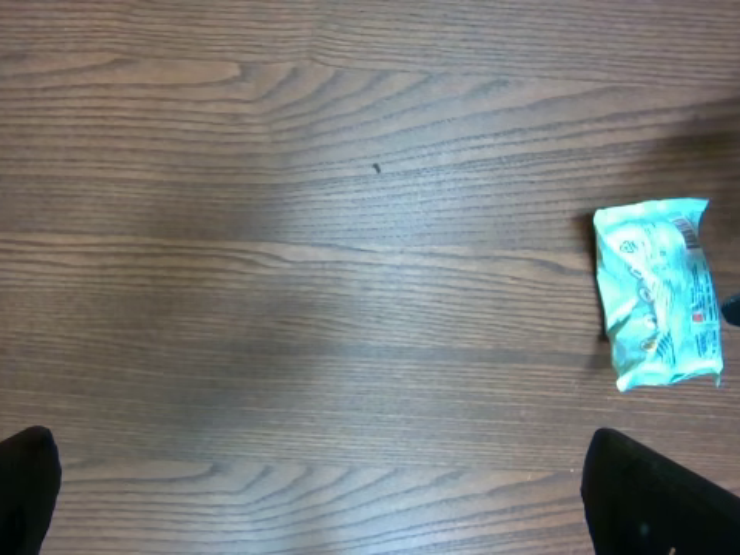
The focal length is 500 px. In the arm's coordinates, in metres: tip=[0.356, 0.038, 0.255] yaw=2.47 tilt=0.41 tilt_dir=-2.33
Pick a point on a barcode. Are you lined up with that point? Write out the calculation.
Barcode: pixel (683, 224)
Going straight down, the gripper lands at: (299, 307)
Gap right in the image ≈ 0.254 m
Gap up in the image ≈ 0.059 m
Image right, in the arm's axes = (cos(yaw), sin(yaw)) = (cos(2.47), sin(2.47)) = (-0.783, 0.622)
Image up, in the arm's axes = (-sin(yaw), cos(yaw)) = (-0.622, -0.783)
Move = gap right * image right + gap up * image up = 0.254 * (-0.783, 0.622) + 0.059 * (-0.622, -0.783) = (-0.236, 0.112) m
Target = tip + move = (0.356, 0.038) + (-0.236, 0.112) = (0.120, 0.150) m
Distance to move = sqrt((-0.236)^2 + 0.112^2) = 0.261 m
Lined up (within 0.02 m)? 0.261 >= 0.02, so no
